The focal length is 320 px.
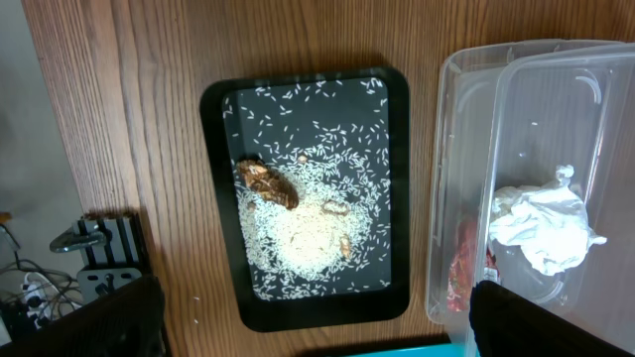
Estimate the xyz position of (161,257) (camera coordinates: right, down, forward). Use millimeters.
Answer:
(-183, 90, 371)

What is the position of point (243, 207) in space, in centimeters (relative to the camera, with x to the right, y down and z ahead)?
(-8.3, 3.0, 35.3)

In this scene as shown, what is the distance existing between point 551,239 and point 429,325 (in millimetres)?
187

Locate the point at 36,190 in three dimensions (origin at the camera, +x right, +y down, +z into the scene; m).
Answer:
(-0.840, 0.033, 0.946)

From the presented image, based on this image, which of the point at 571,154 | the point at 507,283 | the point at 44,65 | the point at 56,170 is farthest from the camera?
the point at 56,170

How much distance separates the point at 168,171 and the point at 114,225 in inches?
3.24

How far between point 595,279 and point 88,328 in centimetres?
50.6

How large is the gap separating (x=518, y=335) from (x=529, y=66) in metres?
0.33

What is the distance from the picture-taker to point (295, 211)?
35.5 centimetres

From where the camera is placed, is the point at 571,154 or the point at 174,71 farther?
the point at 571,154

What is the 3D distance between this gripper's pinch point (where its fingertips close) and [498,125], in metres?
0.21

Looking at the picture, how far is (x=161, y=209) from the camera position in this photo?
0.35m

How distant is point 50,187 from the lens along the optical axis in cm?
94.3

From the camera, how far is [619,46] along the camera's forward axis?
10.74 inches

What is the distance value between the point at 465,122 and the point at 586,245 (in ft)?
0.55

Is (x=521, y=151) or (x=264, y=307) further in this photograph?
(x=264, y=307)

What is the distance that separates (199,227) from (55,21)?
23.6 centimetres

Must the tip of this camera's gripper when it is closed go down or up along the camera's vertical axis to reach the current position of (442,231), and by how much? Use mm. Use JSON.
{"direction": "down", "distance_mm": 25}

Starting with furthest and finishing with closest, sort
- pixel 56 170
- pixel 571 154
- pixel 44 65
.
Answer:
pixel 56 170 → pixel 571 154 → pixel 44 65

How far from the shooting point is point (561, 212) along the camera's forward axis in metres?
0.31

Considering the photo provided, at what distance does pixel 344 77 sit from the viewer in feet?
1.03

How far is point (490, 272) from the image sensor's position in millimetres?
363

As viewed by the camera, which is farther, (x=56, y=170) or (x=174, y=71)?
(x=56, y=170)

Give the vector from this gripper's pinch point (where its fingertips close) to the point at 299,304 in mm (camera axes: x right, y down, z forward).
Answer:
(-23, 119, 297)

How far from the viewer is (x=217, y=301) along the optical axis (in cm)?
39.2

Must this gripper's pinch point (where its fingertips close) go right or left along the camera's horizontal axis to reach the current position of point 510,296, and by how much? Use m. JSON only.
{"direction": "right", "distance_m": 0.049}

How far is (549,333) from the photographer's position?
65 mm
